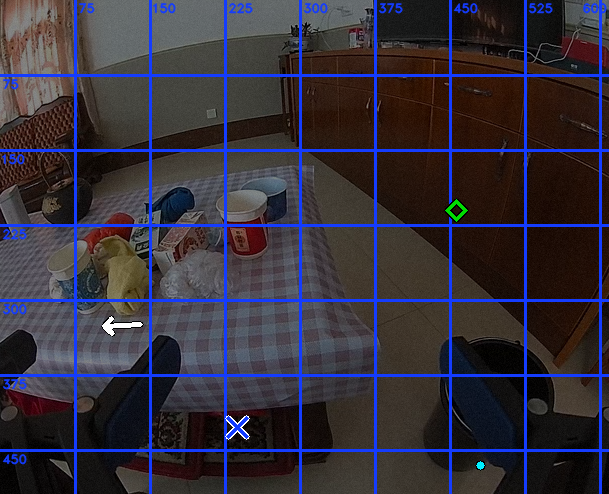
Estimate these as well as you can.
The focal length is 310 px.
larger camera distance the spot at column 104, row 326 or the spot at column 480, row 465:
The spot at column 480, row 465
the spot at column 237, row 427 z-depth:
55.4cm
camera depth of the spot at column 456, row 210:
100.9cm
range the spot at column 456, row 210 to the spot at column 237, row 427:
95.9cm
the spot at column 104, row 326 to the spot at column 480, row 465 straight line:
76.6cm
